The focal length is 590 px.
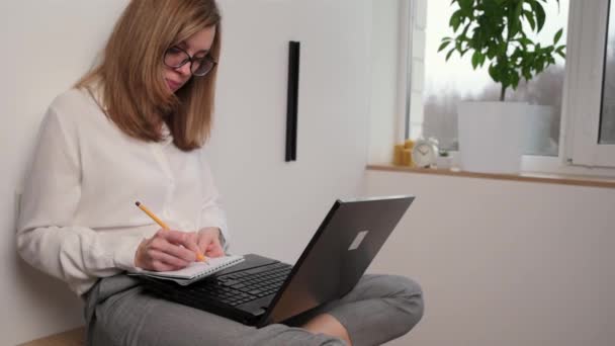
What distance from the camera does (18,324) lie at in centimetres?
125

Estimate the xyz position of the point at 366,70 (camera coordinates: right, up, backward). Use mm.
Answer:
(233, 404, -2338)

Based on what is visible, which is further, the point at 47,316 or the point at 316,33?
the point at 316,33

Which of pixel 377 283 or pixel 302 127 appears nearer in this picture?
pixel 377 283

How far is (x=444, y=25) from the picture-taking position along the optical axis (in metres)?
2.49

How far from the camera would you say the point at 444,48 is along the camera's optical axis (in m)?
2.28

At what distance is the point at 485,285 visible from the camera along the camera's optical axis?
2082 mm

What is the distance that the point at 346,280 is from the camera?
1.23 metres

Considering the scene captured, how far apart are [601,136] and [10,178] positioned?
190cm

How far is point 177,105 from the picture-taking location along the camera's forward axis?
142cm

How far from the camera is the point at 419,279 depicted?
2.23 m

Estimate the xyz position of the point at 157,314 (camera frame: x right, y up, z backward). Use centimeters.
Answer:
(-26, -25, -104)

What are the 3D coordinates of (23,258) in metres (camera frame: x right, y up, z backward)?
(-0.56, -0.17, -1.18)

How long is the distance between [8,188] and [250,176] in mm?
726

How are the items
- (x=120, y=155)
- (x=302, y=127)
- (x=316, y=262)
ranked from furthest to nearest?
(x=302, y=127), (x=120, y=155), (x=316, y=262)

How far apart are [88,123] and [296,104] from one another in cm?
85

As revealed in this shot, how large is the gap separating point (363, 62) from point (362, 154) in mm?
358

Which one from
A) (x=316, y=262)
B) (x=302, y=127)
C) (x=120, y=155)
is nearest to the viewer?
(x=316, y=262)

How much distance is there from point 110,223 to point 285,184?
0.81 m

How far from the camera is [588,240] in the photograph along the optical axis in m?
1.88

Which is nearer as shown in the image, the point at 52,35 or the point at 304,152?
the point at 52,35

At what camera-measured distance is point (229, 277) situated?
121 centimetres

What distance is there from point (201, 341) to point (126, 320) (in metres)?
0.17
